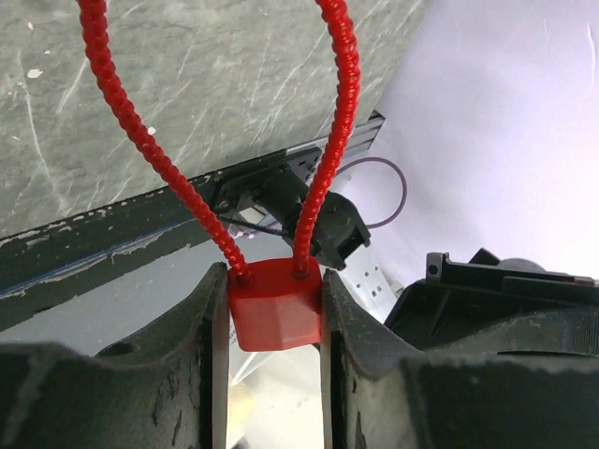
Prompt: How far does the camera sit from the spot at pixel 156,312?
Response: 23 inches.

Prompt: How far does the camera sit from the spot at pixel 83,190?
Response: 13 inches.

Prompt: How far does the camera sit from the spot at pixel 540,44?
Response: 22 inches.

